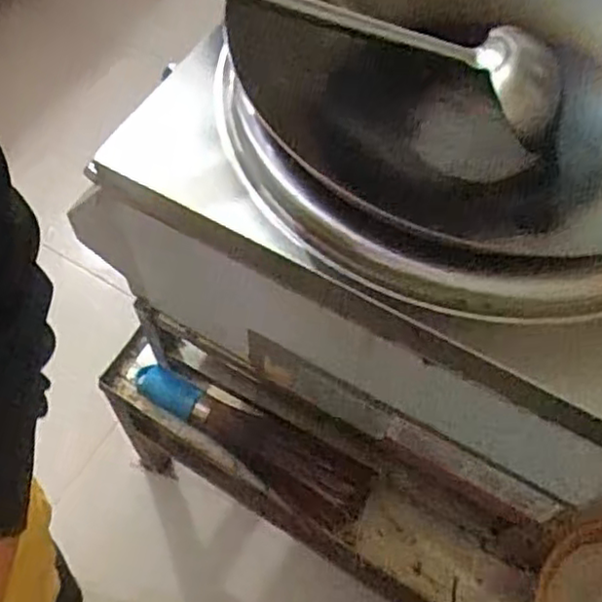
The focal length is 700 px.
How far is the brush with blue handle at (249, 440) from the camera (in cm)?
86.8
